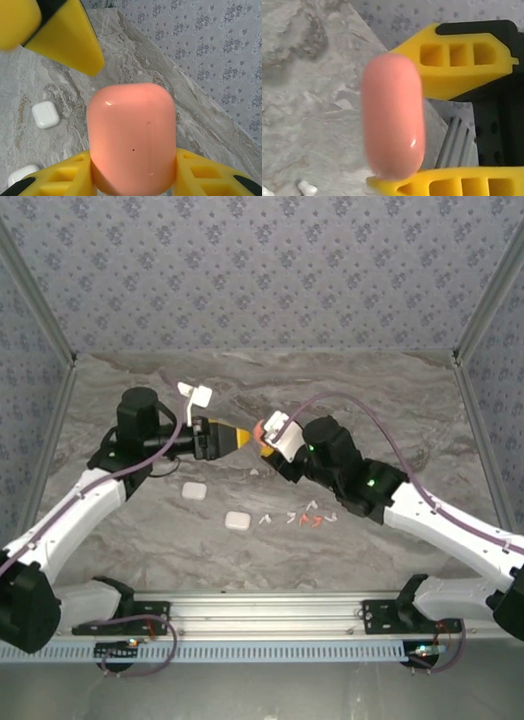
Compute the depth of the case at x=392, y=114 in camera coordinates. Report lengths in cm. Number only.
12
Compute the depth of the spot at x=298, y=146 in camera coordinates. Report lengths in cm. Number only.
44
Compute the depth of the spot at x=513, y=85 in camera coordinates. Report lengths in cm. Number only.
18
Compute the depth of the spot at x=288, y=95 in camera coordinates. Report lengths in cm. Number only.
47
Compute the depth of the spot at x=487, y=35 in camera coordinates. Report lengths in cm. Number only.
15
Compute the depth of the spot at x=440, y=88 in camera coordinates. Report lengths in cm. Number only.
17
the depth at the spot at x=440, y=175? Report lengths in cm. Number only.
14
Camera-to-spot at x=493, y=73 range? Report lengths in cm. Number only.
15
